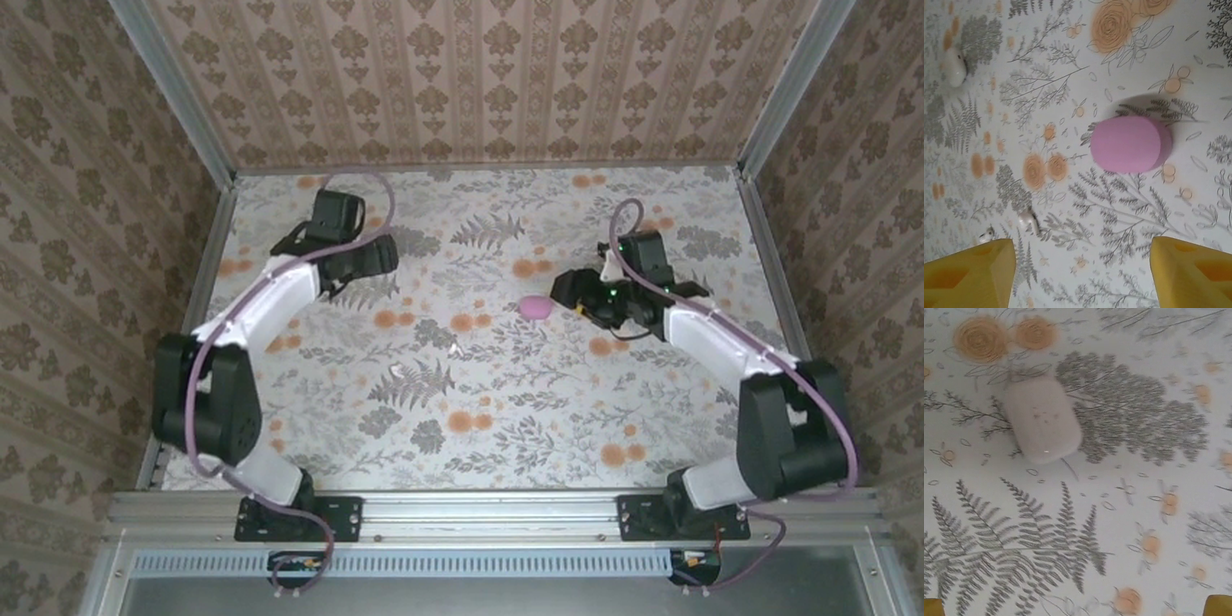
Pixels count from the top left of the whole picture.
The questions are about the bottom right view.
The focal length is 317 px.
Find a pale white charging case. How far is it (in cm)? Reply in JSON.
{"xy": [1043, 420], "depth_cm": 21.3}
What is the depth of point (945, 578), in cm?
20.7
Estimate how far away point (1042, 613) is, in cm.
21.2
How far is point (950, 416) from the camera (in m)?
0.226
